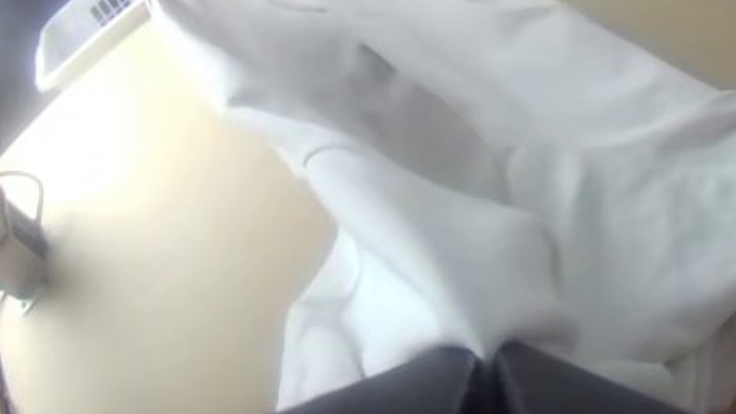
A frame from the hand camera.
Is the spot at pixel column 546, row 168 less than 6 in out from the lens? True or false? Answer: False.
Which is the more distant of the spot at pixel column 656, row 176 and the spot at pixel column 124, row 21? Answer: The spot at pixel column 124, row 21.
Judging by depth only, is the spot at pixel column 194, row 137 nearer to the viewer than the spot at pixel column 53, row 358? True or false? Answer: False.
